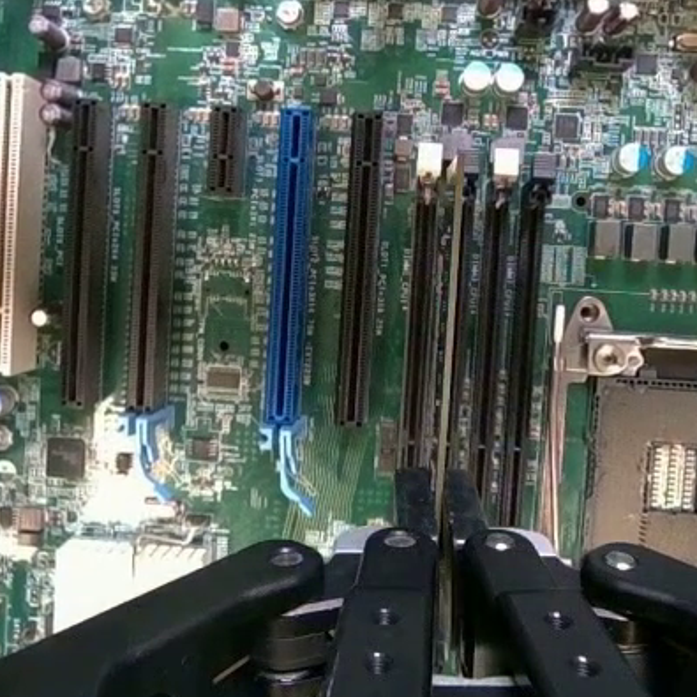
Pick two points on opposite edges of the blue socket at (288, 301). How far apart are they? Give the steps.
Actual size ≈ 8.9 cm
Edges: (282, 426), (298, 107)
Size in the image = √((298 − 282)² + (426 − 107)²) = 319 px
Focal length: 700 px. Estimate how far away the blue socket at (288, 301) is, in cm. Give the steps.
Depth = focal length × actual size / size in the image = 700 × 8.9 / 319 = 19.5 cm
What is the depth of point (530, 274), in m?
0.20
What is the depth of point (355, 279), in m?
0.20
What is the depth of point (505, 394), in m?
0.20
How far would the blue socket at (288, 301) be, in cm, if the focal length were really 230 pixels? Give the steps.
Depth = focal length × actual size / size in the image = 230 × 8.9 / 319 = 6.4 cm
